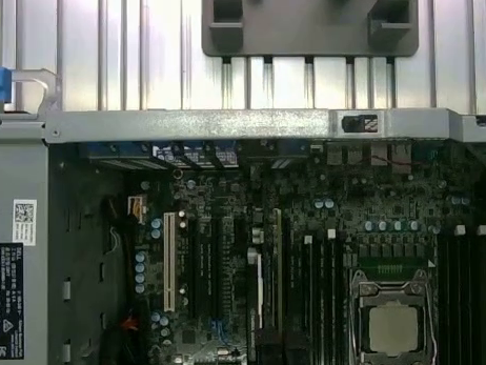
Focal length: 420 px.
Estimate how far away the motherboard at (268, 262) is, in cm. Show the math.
Actual size ~ 27.0 cm
Edges: (136, 263), (437, 261)
Size in pixels = sqrt((437 - 136)**2 + (263 - 261)**2) = 301 px
Depth = focal length * actual size / size in pixels = 420 * 27.0 / 301 = 37.7 cm
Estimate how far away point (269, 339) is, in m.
0.15
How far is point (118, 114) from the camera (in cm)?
22.6
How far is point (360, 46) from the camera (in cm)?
39.8
